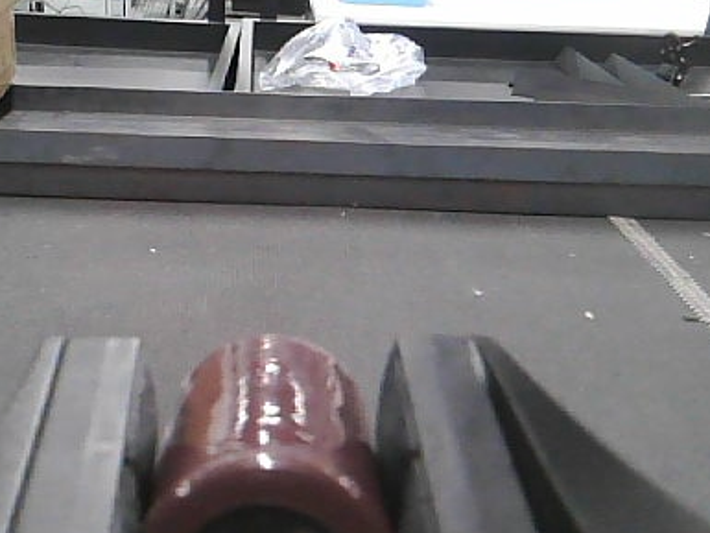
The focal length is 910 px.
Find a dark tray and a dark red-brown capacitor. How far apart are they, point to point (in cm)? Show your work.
Dark tray: at (120, 61), depth ≈ 168.7 cm
Dark red-brown capacitor: at (270, 460), depth ≈ 8.9 cm
Offset in the image plane ≈ 33.0 cm
Depth offset = 168.7 - 8.9 = 159.8 cm
Total distance = √(offset in the image plane² + depth offset²) = √(33.0² + 159.8²) = 163.2 cm
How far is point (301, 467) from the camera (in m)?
0.09
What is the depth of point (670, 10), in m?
2.05
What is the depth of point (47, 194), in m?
0.95
